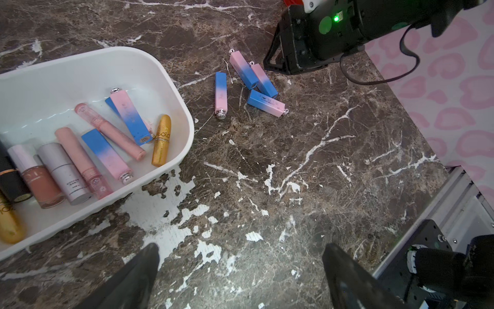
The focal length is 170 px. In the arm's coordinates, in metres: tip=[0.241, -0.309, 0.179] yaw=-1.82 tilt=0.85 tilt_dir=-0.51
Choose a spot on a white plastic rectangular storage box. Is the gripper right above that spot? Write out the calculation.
White plastic rectangular storage box: at (43, 89)
Spot straight below the gripper: (209, 231)
Gap right in the picture ≈ -0.210 m
Gap up in the picture ≈ 0.154 m
Picture right, in the arm's axes = (cos(yaw), sin(yaw)) = (cos(-1.82), sin(-1.82)) = (-0.247, -0.969)
Picture up, in the arm's axes = (-sin(yaw), cos(yaw)) = (0.969, -0.247)
Move = gap right · picture right + gap up · picture up = -0.210 · (-0.247, -0.969) + 0.154 · (0.969, -0.247) = (0.201, 0.165) m
Goal = tip + move = (0.241, -0.309) + (0.201, 0.165) = (0.442, -0.144) m
Distance to move = √(0.201² + 0.165²) = 0.260 m
Lined up (within 0.02 m)? 0.260 ≥ 0.02, so no
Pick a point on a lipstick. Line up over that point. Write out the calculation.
Lipstick: at (83, 110)
Spot straight below the gripper: (209, 231)
Gap right in the picture ≈ -0.180 m
Gap up in the picture ≈ 0.146 m
Picture right, in the arm's axes = (cos(yaw), sin(yaw)) = (cos(-1.82), sin(-1.82)) = (-0.247, -0.969)
Picture up, in the arm's axes = (-sin(yaw), cos(yaw)) = (0.969, -0.247)
Move = gap right · picture right + gap up · picture up = -0.180 · (-0.247, -0.969) + 0.146 · (0.969, -0.247) = (0.186, 0.138) m
Goal = tip + move = (0.241, -0.309) + (0.186, 0.138) = (0.427, -0.171) m
Distance to move = √(0.186² + 0.138²) = 0.232 m
Lined up before the move (within 0.02 m)? 0.232 ≥ 0.02, so no
